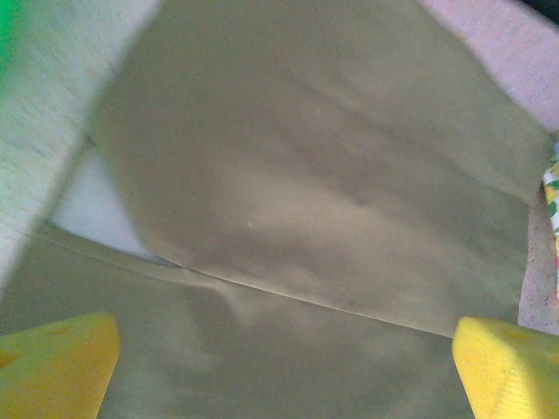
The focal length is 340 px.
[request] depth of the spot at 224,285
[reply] 0.228 m
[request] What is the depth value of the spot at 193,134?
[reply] 0.235 m
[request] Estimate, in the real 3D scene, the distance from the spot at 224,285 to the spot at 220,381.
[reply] 0.061 m
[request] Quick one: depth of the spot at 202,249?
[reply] 0.226 m
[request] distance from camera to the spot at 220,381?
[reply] 0.218 m
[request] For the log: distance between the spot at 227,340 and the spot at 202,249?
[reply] 0.063 m
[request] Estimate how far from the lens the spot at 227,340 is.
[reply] 0.224 m
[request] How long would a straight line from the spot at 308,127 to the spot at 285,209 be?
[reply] 0.070 m
